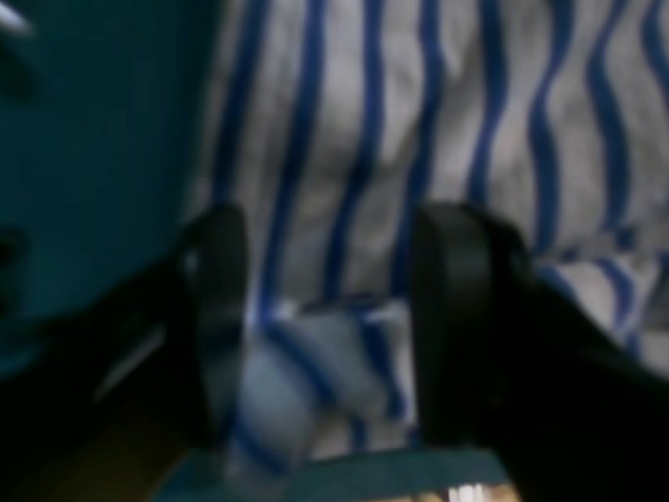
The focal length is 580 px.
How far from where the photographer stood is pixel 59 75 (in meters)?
0.164

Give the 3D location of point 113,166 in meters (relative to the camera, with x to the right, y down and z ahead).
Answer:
(-0.063, -0.024, 0.167)

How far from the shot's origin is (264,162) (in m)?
0.168

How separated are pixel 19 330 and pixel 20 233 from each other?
0.093ft

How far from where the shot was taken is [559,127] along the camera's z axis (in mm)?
178

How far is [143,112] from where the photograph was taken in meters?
0.167

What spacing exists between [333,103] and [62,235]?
0.086 m

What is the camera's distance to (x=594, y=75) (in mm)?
179

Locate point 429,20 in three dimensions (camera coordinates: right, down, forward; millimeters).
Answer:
(28, -67, 173)

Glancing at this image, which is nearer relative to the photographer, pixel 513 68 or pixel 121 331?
pixel 121 331

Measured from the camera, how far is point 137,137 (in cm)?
16.7

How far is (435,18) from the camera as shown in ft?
0.567

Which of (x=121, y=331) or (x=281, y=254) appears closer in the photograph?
(x=121, y=331)

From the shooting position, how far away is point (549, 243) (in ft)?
0.577

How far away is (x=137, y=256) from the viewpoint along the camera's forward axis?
0.556 feet

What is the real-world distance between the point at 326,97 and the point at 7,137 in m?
0.089

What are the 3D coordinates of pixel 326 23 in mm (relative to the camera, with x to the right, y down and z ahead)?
(-2, -64, 167)

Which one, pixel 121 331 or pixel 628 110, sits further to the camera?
pixel 628 110

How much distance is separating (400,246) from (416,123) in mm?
37

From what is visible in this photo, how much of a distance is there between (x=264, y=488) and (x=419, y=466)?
0.051 meters
